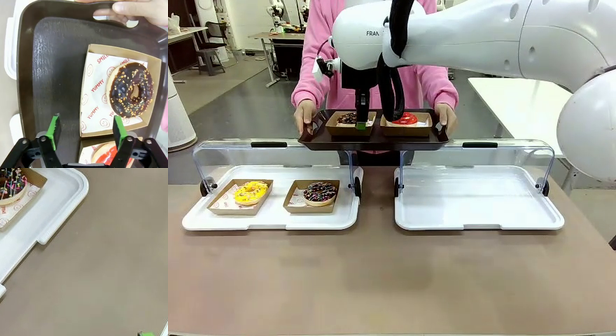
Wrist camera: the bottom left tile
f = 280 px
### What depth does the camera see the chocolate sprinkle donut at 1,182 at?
Its depth is about 48.2 cm.

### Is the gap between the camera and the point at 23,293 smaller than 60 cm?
Yes

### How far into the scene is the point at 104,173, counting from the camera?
I'd say 59.4 cm.

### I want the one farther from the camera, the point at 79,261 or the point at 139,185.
The point at 139,185 is farther.

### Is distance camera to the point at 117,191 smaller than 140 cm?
Yes

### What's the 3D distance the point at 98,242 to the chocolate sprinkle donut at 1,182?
The distance is about 21.1 cm.

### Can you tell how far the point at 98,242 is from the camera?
51.2 cm, roughly.

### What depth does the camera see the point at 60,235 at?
The point at 60,235 sits about 50.3 cm away.

